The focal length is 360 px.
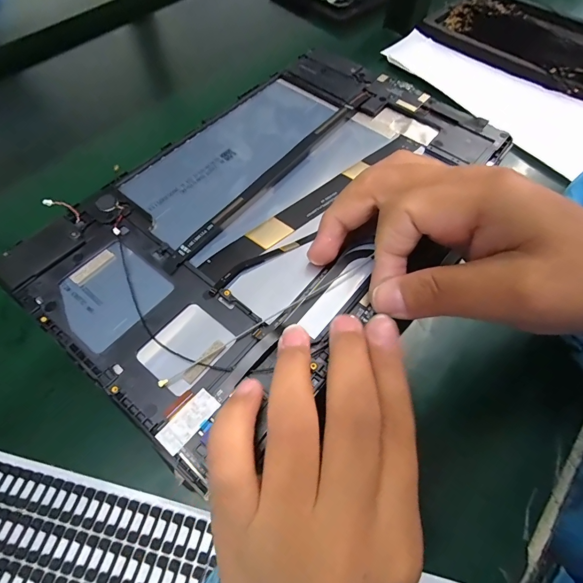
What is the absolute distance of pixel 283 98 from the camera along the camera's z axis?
0.226m

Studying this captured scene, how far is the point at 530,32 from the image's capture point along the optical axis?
17.76 inches

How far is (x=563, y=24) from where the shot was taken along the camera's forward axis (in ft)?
1.484

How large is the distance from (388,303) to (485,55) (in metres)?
0.447

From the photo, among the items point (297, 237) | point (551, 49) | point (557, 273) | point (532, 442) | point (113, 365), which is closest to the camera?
point (557, 273)

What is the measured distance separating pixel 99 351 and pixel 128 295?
27 millimetres

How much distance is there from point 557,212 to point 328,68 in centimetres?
18.6

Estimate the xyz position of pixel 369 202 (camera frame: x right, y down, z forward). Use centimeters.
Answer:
(3.3, -3.7, 14.9)

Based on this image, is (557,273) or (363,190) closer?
(557,273)

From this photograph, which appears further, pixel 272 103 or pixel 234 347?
pixel 272 103

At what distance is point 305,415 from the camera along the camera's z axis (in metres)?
0.106

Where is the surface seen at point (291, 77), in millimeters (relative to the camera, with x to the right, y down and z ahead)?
(0, -139, 233)

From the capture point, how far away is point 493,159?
199 mm

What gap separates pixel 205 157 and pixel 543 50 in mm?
474

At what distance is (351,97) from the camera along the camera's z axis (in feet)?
0.723

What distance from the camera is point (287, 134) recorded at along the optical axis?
0.210m

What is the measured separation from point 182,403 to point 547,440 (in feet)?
0.765

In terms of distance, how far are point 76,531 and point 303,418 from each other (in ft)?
0.626

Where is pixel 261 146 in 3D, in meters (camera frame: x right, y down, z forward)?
(-0.017, -0.083, 0.205)

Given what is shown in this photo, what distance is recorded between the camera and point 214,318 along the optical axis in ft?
0.505

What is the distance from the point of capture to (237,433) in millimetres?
104

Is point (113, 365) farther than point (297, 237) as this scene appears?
No

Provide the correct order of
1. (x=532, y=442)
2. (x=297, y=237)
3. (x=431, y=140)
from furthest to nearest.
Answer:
(x=532, y=442) → (x=431, y=140) → (x=297, y=237)
